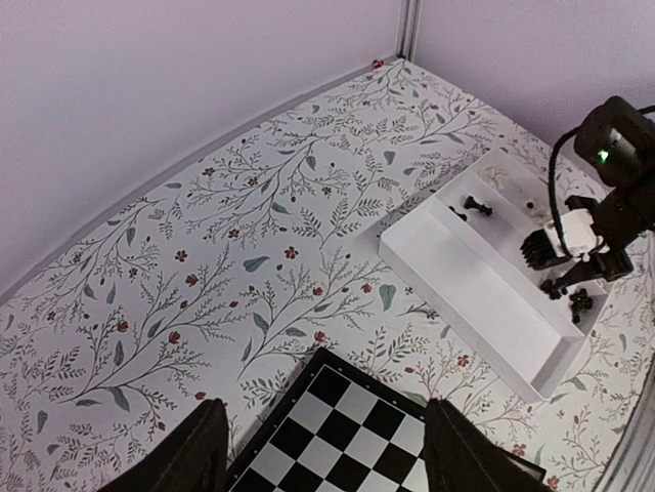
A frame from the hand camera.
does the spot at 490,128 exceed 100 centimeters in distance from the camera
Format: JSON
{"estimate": false}
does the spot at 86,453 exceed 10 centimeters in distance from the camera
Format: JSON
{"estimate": true}
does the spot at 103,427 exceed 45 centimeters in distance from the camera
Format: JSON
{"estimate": false}
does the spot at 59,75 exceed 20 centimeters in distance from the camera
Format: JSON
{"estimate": true}
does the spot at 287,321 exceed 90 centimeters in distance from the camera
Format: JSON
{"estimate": false}
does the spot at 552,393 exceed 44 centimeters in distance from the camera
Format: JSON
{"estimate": false}
